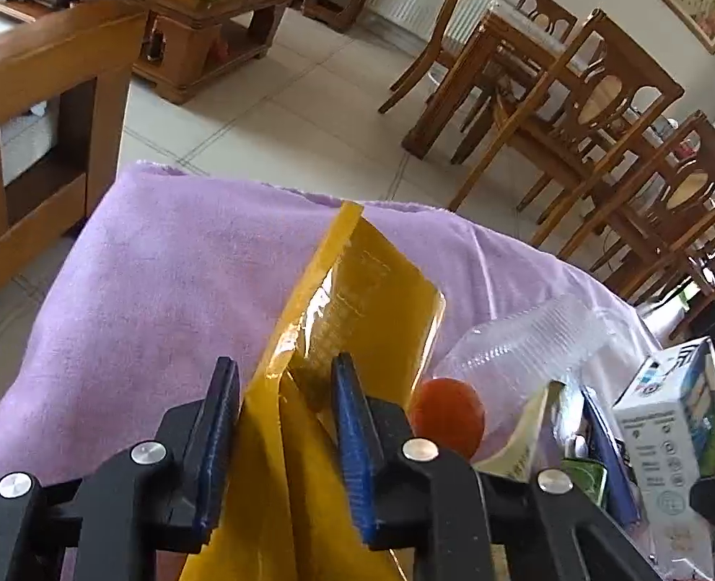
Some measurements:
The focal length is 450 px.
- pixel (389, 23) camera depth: 2.85m.
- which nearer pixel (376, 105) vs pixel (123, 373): Pixel (123, 373).
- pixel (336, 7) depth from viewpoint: 2.67m.
